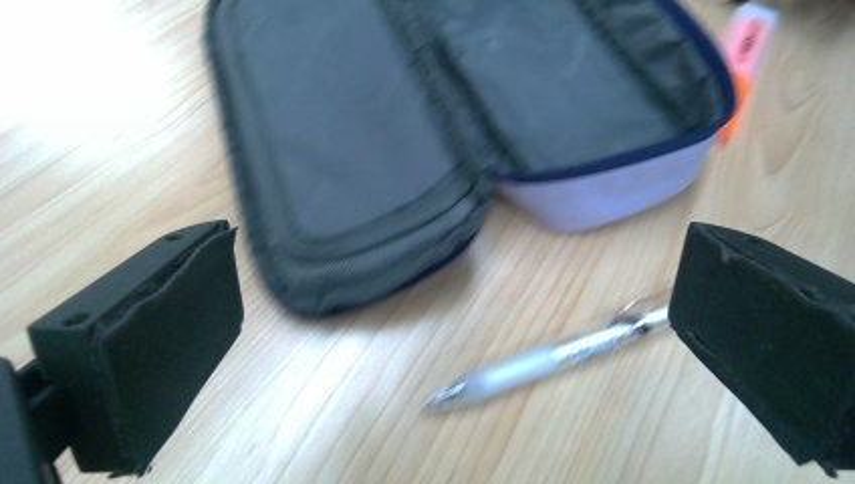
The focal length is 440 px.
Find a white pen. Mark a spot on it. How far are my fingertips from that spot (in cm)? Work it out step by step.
Where the fingertips would meet: pixel (464, 271), depth ≈ 11.4 cm
White pen: pixel (553, 357), depth ≈ 17.2 cm
Forward = object depth − fingertip depth = 17.2 − 11.4 = 5.8 cm
Right of the fingertips ≈ 4.0 cm
Down from the fingertips ≈ 3.8 cm
Total distance = √(forward² + right² + down²) = √(5.8² + 4.0² + 3.8²) = 8.0 cm
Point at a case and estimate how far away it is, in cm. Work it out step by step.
Location: (414, 107)
Edges: (232, 157), (702, 157)
Span in pixels = 702 − 232 = 470 px
Actual span ≈ 21.7 cm
Distance = focal length × actual span ÷ span in pixels = 440 × 21.7 ÷ 470 = 20.3 cm
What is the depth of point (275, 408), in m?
0.17
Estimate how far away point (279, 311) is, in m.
0.18
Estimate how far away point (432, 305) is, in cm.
18.8
